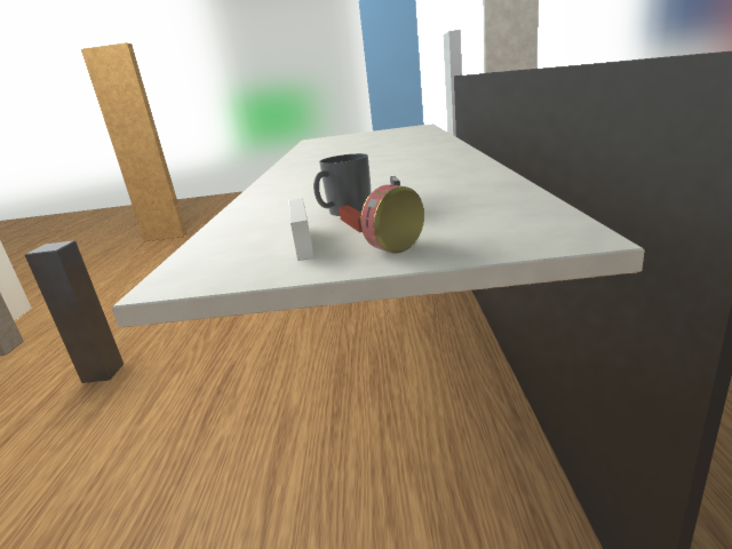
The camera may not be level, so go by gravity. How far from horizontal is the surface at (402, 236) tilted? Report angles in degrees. 90
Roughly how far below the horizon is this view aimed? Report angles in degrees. 23
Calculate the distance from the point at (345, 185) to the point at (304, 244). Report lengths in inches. 7.9
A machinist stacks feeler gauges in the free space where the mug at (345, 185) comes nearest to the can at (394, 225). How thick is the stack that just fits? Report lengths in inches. 6.8
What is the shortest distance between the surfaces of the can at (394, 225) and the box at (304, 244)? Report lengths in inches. 2.8
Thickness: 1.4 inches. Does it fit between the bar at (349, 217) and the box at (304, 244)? Yes.
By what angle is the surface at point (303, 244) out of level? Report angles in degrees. 90
